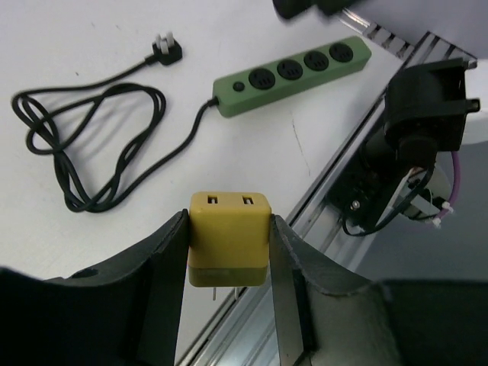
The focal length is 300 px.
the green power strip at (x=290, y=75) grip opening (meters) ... 0.051
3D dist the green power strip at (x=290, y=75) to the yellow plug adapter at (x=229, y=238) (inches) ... 13.0
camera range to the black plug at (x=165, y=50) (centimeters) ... 41.7
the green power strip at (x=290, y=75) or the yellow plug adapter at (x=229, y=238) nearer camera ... yellow plug adapter
